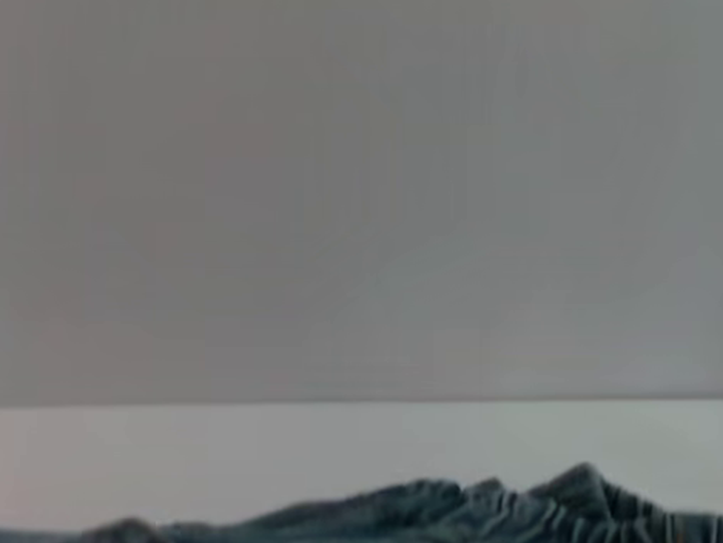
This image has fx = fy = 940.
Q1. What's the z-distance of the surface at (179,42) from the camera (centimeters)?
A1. Maybe 41.6 cm.

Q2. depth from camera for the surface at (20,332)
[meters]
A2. Roughly 0.435 m from the viewpoint.

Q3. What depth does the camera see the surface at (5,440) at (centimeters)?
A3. Roughly 40.5 cm from the viewpoint.

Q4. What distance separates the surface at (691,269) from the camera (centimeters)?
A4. Roughly 61.0 cm.

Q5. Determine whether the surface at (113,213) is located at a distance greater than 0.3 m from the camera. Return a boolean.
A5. True

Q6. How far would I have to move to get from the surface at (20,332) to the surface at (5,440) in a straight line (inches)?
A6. They're about 2.1 in apart.

